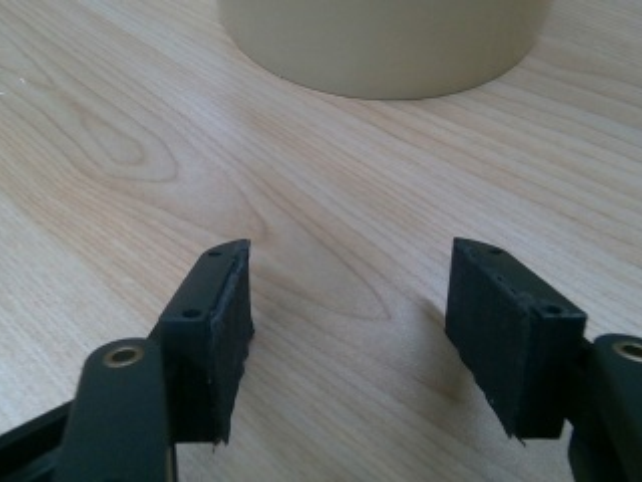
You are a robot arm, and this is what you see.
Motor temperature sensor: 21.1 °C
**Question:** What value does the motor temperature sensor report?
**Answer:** 21.1 °C

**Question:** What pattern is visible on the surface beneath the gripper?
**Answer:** The surface bears a wood-grain pattern.

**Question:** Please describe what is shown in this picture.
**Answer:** The picture shows the two dark jaws of a gripper above a light wood-grained surface, with the lower part of a tan, rounded object visible at the top.

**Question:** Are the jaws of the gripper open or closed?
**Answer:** The jaws are open.

**Question:** Can you measure the canister wall near (384, 47) to pixel (313, 396) (m)?
**Answer:** About 0.103 metres.

**Question:** Depth of pixel (313, 396) from the viewer (m)?
**Answer:** Looks like 0.100 metres.

